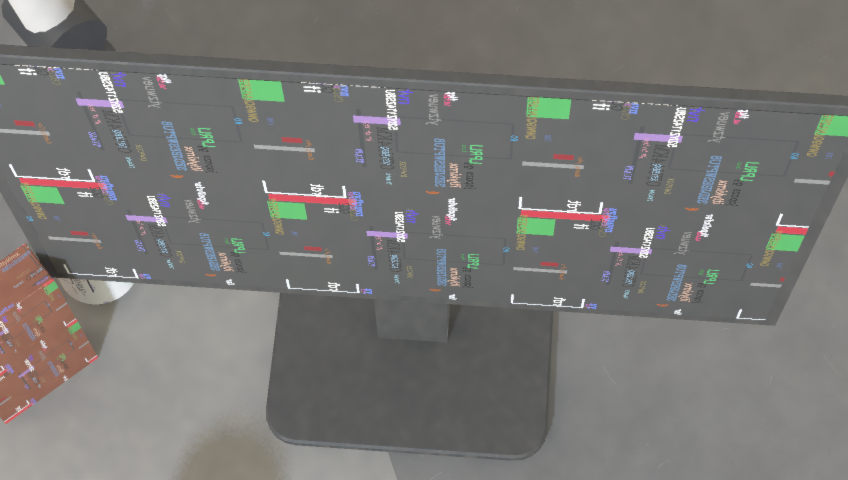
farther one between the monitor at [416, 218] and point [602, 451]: Point [602, 451].
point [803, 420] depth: 1.31 m.
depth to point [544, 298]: 1.20 m.
